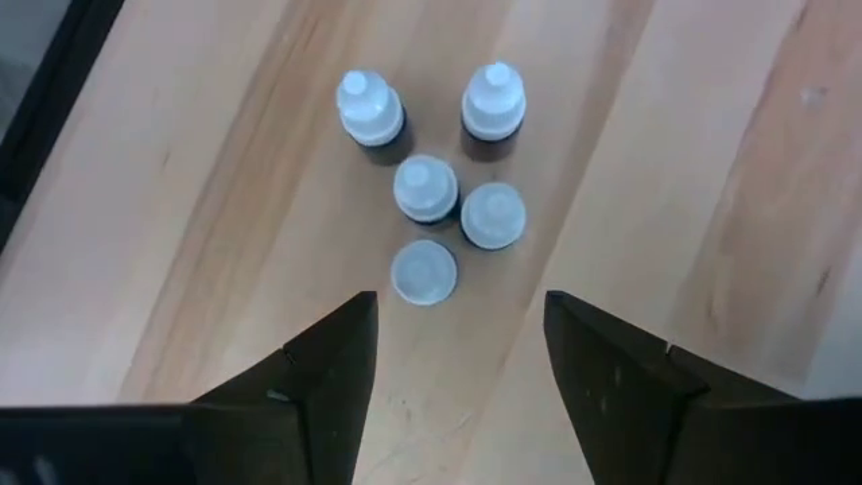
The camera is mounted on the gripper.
Determine the axial distance between the fingertips and the white cap at (367, 99).
A) 1.2 cm B) 2.3 cm
B) 2.3 cm
sideways offset the small bottle at (492, 210) vs gripper
(in cm)
Right by 0.6 cm
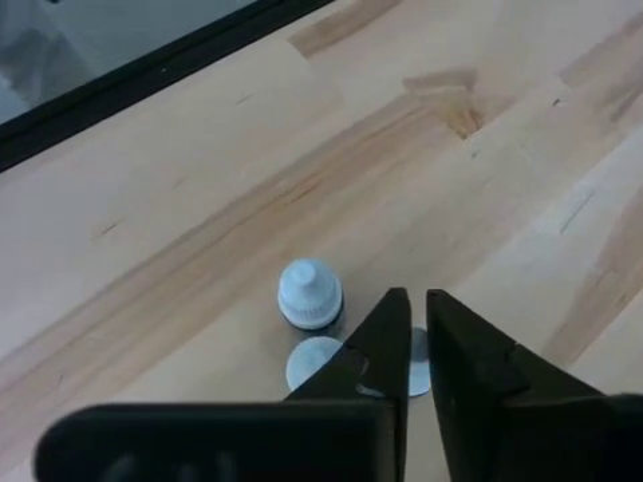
sideways offset the white cap at (310, 296) vs gripper
A) right by 2.9 cm B) left by 2.9 cm
B) left by 2.9 cm
